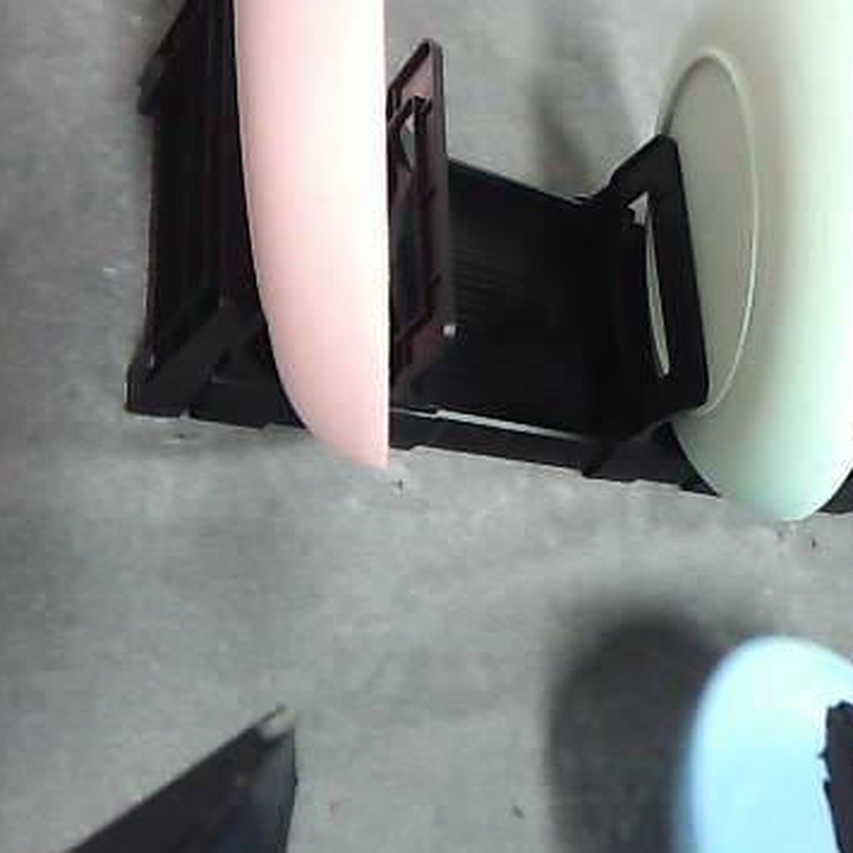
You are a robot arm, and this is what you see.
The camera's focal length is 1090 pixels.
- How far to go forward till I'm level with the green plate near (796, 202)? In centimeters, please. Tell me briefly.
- 20.7 centimetres in the pointing direction.
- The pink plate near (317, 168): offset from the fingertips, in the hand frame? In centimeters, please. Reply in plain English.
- Should be 5.0 centimetres to the left, 5.3 centimetres up and 12.0 centimetres forward.
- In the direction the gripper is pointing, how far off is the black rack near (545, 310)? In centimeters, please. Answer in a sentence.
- It's 32.9 centimetres.
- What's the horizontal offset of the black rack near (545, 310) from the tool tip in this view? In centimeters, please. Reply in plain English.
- 0.8 centimetres to the left to line up with the black rack near (545, 310).
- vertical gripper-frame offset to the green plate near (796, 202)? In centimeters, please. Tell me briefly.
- 3.7 centimetres up in the wrist view.
